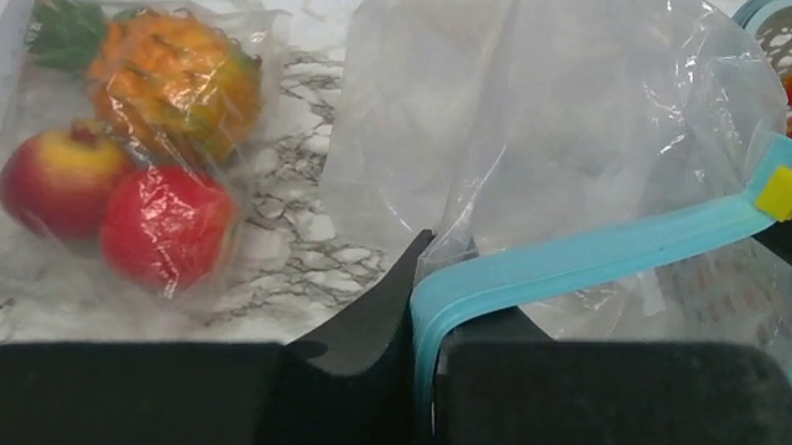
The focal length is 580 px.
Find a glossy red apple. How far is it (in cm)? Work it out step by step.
Location: (59, 179)
Endpoints: (32, 231), (94, 123)
Apparent size = √((94 - 32)² + (231 - 123)²) = 125 px
Physical size ≈ 7.5 cm
Distance = focal length × physical size / apparent size = 580 × 7.5 / 125 = 34.8 cm
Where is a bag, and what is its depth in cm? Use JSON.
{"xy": [133, 109], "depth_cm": 34.8}
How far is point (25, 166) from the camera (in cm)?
34.1
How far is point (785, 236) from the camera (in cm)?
22.7
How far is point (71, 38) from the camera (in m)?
0.38
